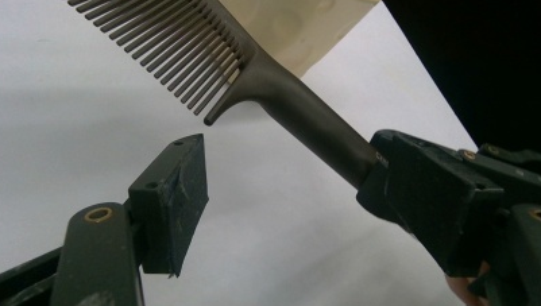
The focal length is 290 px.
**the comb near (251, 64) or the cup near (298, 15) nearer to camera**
The comb is in front.

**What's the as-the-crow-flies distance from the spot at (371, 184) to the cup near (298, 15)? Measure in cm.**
The distance is about 11.4 cm.

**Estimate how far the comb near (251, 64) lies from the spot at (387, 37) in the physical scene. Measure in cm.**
Estimated: 46.0 cm.

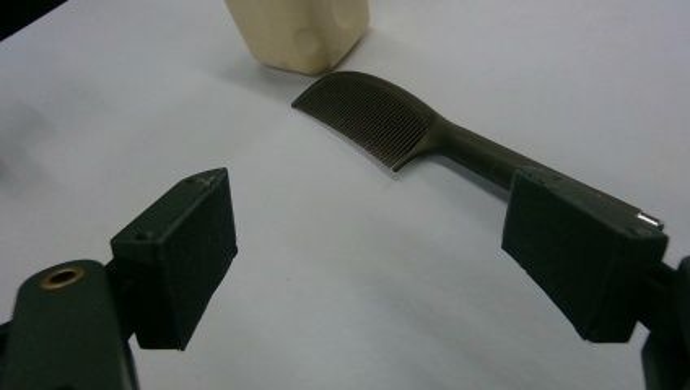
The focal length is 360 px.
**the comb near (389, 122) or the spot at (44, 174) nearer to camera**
The comb near (389, 122) is in front.

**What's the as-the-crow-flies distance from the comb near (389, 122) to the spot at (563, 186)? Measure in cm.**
The distance is about 14.3 cm.

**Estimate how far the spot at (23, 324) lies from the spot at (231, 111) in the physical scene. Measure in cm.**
Estimated: 23.3 cm.

